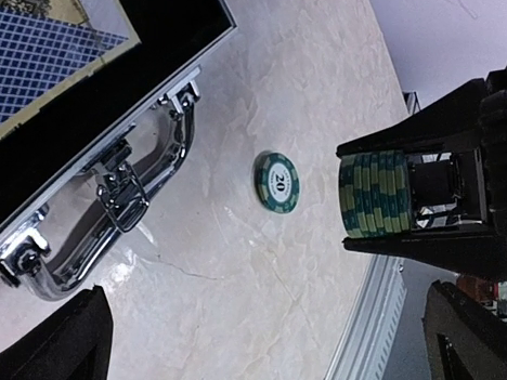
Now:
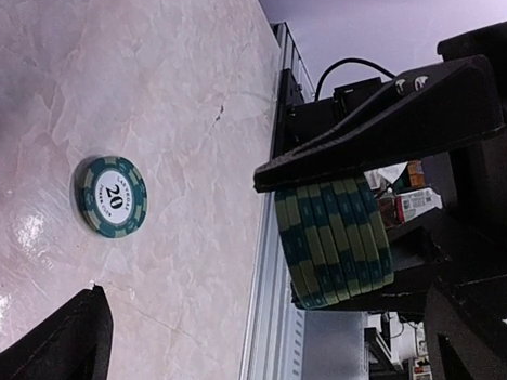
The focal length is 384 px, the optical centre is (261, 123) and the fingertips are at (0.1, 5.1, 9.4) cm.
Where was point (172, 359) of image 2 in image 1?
[287, 324]
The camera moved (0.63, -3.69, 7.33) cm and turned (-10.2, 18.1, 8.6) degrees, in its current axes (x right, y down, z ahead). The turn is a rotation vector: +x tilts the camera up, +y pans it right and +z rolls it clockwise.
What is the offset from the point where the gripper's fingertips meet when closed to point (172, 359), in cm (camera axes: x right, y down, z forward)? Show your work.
Same point in image 1: (287, 324)
Lens distortion: too large to triangulate
Depth ≈ 18.3 cm
Right of the camera ≈ -5.0 cm
Down from the camera ≈ 13.3 cm
From the fingertips = (right, down, depth) - fingertips = (-5.0, 13.3, 18.3) - (0.1, 5.1, 9.4) = (-5.1, 8.2, 8.9) cm
Between the fingers? no
